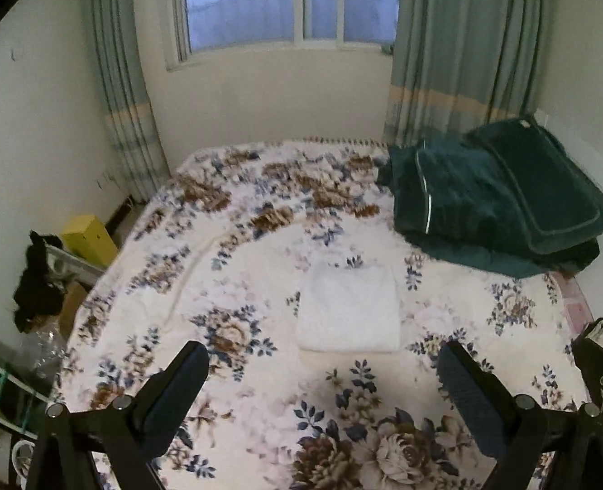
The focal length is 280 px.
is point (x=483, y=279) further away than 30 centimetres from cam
yes
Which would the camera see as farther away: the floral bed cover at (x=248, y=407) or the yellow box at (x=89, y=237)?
Probably the yellow box.
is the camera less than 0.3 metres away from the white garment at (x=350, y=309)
no
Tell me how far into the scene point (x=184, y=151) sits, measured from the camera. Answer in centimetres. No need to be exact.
The depth is 175 centimetres.
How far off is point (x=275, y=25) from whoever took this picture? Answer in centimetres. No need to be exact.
Maybe 127 centimetres.
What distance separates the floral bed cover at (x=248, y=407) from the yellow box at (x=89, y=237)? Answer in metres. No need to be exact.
Looks like 1.41 metres.
